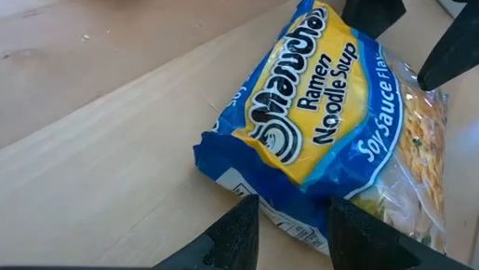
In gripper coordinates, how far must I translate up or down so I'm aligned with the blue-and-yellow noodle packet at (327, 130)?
Move the gripper 2.2 cm up.
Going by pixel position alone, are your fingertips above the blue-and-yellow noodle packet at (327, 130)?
No.
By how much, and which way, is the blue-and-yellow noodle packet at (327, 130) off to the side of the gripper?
From here, 1.6 cm right.
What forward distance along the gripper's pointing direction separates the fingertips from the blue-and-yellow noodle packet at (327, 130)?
That'd be 2.2 cm.
